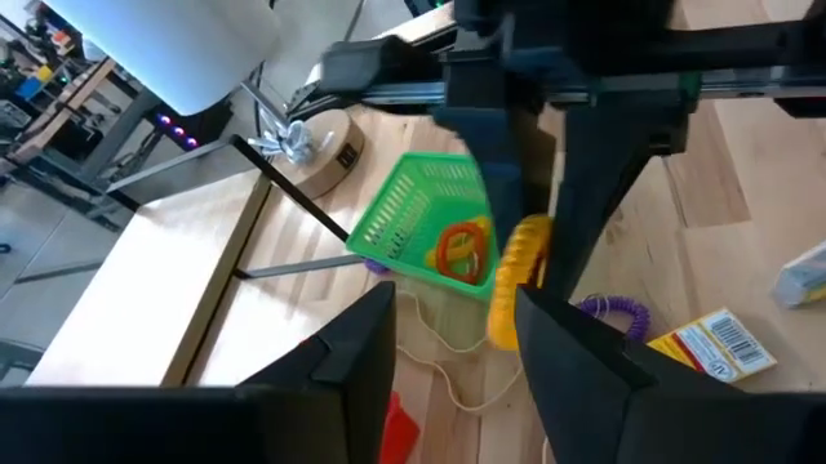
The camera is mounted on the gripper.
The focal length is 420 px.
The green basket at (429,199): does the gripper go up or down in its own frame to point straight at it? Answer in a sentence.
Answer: Move the gripper down.
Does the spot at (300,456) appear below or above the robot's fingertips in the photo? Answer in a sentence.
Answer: In the photo, the spot at (300,456) is below the robot's fingertips.
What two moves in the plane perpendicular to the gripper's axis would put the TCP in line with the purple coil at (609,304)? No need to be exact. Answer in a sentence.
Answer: Go 12 cm to the right and 8 cm down.
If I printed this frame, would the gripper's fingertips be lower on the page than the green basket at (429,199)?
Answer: Yes.
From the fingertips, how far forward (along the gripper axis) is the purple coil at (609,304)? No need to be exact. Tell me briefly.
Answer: 15 cm or so.
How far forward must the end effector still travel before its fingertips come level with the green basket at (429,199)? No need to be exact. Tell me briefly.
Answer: Approx. 32 cm.
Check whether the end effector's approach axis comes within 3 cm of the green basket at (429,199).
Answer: no
